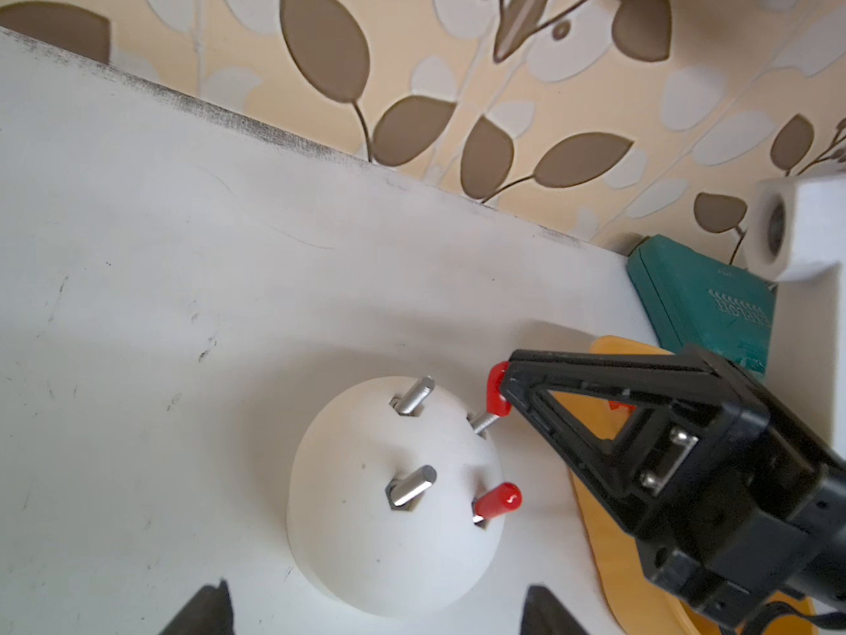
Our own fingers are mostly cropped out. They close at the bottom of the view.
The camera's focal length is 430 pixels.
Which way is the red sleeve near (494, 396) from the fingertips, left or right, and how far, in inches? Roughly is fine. Around 2in right.
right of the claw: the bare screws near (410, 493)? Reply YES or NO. YES
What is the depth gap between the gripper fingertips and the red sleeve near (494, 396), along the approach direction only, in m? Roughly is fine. Something like 0.12m.
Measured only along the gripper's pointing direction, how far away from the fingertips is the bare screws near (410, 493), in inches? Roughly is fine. That'd be 3in.
